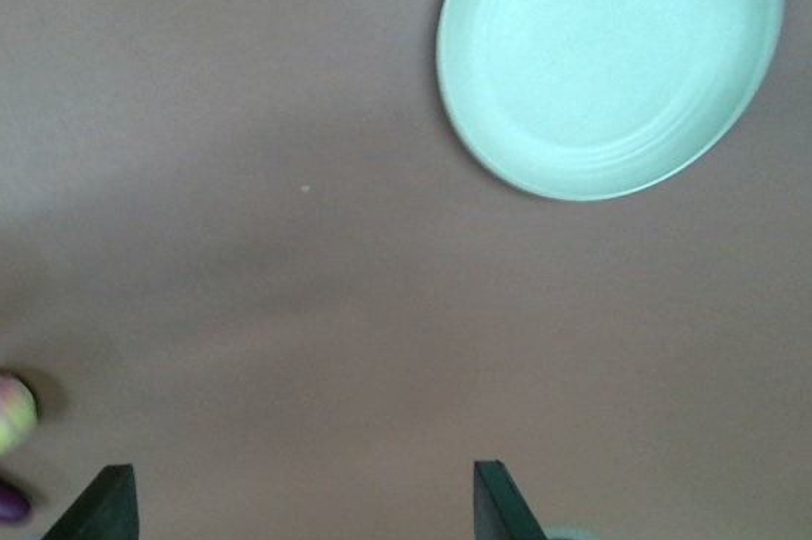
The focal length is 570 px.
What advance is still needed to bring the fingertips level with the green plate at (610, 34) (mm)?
approx. 269 millimeters
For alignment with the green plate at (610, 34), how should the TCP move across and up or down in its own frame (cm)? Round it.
right: 21 centimeters / up: 20 centimeters
